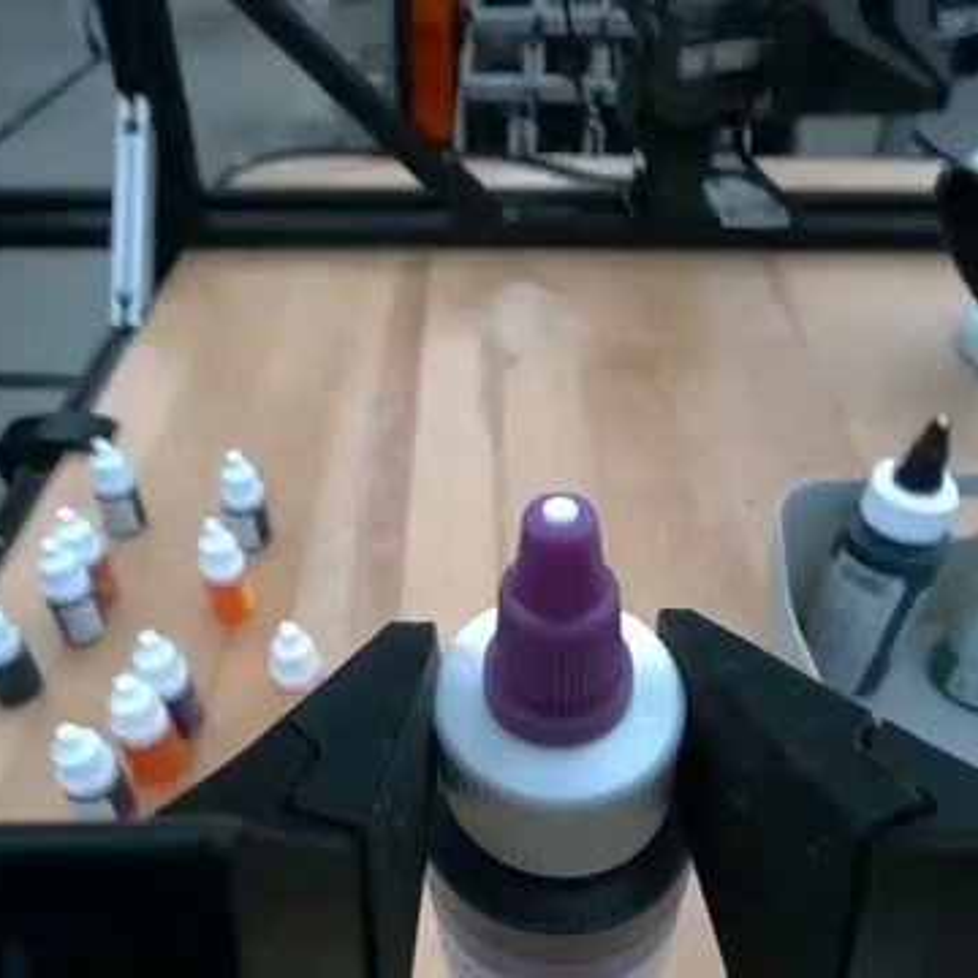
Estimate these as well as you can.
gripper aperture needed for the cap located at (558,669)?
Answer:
1 cm.
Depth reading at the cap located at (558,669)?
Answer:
8 cm.
